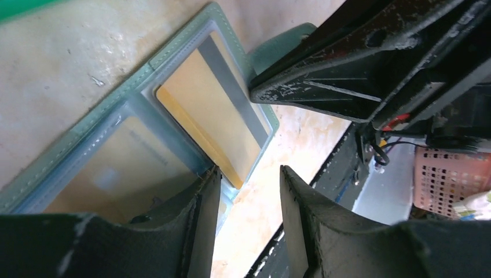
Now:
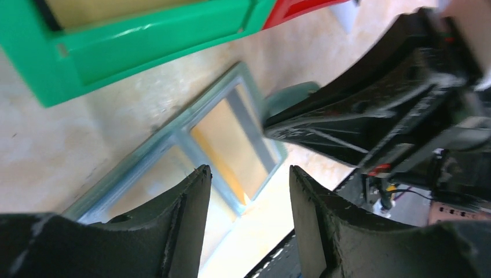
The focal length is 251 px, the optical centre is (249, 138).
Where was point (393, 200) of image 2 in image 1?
[386, 154]
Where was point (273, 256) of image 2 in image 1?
[276, 239]
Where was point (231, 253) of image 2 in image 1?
[230, 248]
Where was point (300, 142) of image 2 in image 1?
[295, 102]
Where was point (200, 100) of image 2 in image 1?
[156, 64]
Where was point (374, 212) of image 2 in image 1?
[369, 171]
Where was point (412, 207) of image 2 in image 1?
[400, 158]
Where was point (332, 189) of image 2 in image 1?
[327, 155]
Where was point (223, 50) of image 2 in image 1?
out of view
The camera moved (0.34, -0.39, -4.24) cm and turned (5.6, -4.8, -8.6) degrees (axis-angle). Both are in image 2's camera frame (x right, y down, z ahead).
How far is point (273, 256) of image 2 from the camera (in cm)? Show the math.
Match in image 1: (276, 239)
Lens distortion: small
Without the rotation = (276, 239) rotated by (-5.6, 4.8, 8.6) degrees = (281, 275)
Shift in y = 275 - 256 = 19 px
Pixels from centre = 275 - 138 = 137 px
Depth = (focal length · move down - pixels from centre · move ahead) / shift = (251 · (-0.39) - 137 · (-4.24)) / 19 = (-97.89 - (-580.88)) / 19 = 482.99 / 19 = 25.4 cm
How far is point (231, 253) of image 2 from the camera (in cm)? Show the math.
Match in image 1: (230, 248)
Lens distortion: small
Without the rotation = (230, 248) rotated by (-5.6, 4.8, 8.6) degrees = (232, 275)
Shift in y = 275 - 253 = 22 px
Pixels from centre = 275 - 138 = 137 px
Depth = (focal length · move down - pixels from centre · move ahead) / shift = (251 · (-0.39) - 137 · (-4.24)) / 22 = (-97.89 - (-580.88)) / 22 = 482.99 / 22 = 22.0 cm
